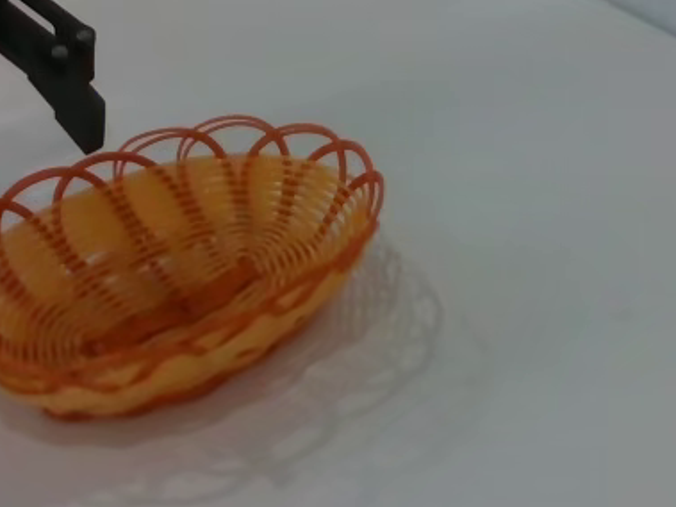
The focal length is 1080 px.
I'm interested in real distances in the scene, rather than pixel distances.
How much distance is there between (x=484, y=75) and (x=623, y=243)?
0.17m

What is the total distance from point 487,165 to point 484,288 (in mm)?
98

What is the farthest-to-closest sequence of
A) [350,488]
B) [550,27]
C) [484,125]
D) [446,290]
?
[550,27], [484,125], [446,290], [350,488]

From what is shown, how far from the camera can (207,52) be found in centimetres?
62.0

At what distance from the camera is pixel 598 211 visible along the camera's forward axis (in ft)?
1.51

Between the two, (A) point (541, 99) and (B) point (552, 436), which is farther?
(A) point (541, 99)

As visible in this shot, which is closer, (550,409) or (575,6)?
(550,409)

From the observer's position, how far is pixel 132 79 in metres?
0.59

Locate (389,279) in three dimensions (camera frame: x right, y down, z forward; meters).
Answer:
(0.020, 0.010, 0.424)

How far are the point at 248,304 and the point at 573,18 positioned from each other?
0.33m

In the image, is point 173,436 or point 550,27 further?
point 550,27

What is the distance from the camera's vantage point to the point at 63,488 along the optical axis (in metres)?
0.33

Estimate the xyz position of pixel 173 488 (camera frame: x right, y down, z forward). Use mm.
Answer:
(-51, 73, 332)

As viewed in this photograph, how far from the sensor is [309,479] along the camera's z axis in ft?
1.10

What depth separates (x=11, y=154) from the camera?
0.52m

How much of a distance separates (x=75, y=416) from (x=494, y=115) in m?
0.27

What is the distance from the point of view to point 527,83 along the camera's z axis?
0.57 m

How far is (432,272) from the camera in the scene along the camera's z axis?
0.43 metres

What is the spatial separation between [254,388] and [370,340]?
0.05 m

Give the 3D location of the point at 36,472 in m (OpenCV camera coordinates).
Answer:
(-0.096, 0.069, 0.339)

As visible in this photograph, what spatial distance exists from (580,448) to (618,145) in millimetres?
207

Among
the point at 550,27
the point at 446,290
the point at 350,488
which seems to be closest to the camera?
the point at 350,488

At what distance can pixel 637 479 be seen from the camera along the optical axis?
0.33 meters
